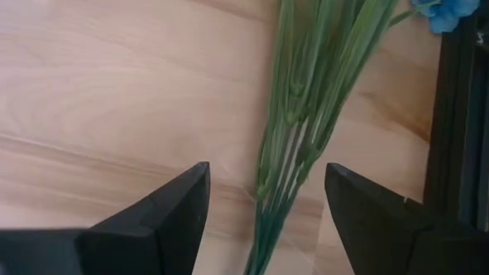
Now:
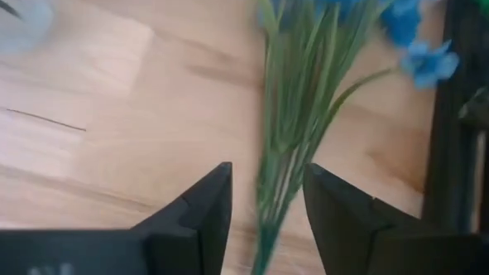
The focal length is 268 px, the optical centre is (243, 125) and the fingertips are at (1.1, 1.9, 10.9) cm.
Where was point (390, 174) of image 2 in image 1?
[391, 118]
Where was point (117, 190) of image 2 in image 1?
[28, 134]
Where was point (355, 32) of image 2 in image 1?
out of view
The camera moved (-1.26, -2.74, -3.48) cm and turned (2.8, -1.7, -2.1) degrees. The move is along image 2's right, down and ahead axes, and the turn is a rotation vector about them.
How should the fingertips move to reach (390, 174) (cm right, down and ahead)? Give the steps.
In image 1: (391, 118)
Lens distortion: small
With the camera's turn undone = (391, 118) rotated by (-2.8, 1.7, 2.1) degrees = (402, 137)
Shift in y = 137 - 174 = -37 px
Pixels from centre = 137 - 125 = 12 px
Depth = (focal length × move down - pixels from centre × move ahead) / shift = (268 × (-2.74) - 12 × (-3.48)) / (-37) = (-734.32 - (-41.76)) / (-37) = -692.56 / (-37) = 18.7 cm
Right of the camera = (x - centre x) × depth / focal length = (390 - 243) × 18.7 / 268 = 10.3 cm
Down from the camera = (y - centre y) × depth / focal length = (174 - 125) × 18.7 / 268 = 3.4 cm
From the fingertips = (right, down, depth) - fingertips = (10.3, 3.4, 18.7) - (1.1, 1.9, 10.9) = (9.2, 1.5, 7.8) cm
Would closing now pinch that exact spot? no
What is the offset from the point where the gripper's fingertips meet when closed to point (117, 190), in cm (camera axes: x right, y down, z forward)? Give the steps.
In image 1: (28, 134)
Lens distortion: small
With the camera's turn undone = (28, 134) rotated by (-2.8, 1.7, 2.1) degrees = (40, 139)
Shift in x = 40 - 117 = -77 px
Pixels from centre = 40 - 243 = -203 px
Depth = (focal length × move right - pixels from centre × move ahead) / shift = (268 × (-1.26) - (-203) × (-3.48)) / (-77) = (-337.68 - 706.44) / (-77) = -1044.12 / (-77) = 13.6 cm
Right of the camera = (x - centre x) × depth / focal length = (117 - 243) × 13.6 / 268 = -6.4 cm
Down from the camera = (y - centre y) × depth / focal length = (190 - 125) × 13.6 / 268 = 3.3 cm
From the fingertips = (right, down, depth) - fingertips = (-6.4, 3.3, 13.6) - (1.1, 1.9, 10.9) = (-7.5, 1.4, 2.7) cm
Would closing now pinch that exact spot? no
